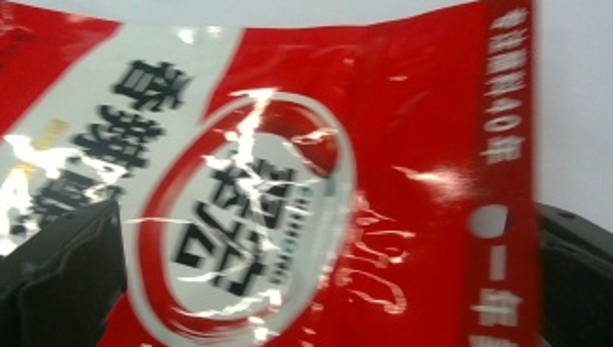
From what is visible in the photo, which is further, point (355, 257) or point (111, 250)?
point (355, 257)

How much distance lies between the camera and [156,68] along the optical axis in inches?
6.16

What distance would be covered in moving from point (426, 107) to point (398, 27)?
1.60 inches

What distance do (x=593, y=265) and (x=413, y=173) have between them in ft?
0.16

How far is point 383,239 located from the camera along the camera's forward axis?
0.10 meters

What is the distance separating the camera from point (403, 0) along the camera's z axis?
0.17 metres

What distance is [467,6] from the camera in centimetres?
14.1

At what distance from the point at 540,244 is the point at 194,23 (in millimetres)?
159

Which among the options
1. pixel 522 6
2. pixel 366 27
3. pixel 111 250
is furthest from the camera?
pixel 366 27

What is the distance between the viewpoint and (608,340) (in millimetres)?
67

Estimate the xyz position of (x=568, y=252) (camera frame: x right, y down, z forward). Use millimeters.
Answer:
(44, 13, 71)

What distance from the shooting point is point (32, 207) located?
118 millimetres

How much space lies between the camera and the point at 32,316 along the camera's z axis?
5.8 cm

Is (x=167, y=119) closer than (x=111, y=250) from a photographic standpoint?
No

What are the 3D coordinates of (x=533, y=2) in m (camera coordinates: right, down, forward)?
(0.068, -0.052, 0.131)

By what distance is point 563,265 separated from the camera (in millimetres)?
72

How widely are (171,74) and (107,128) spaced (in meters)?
0.03

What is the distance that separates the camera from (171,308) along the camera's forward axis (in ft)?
0.34

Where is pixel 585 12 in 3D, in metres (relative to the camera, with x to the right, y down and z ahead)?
(0.094, -0.054, 0.148)

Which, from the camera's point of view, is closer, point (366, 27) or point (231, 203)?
point (231, 203)

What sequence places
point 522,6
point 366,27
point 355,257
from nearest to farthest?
point 355,257
point 522,6
point 366,27

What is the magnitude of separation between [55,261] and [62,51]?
0.13 metres

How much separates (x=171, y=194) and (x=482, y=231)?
0.286 feet
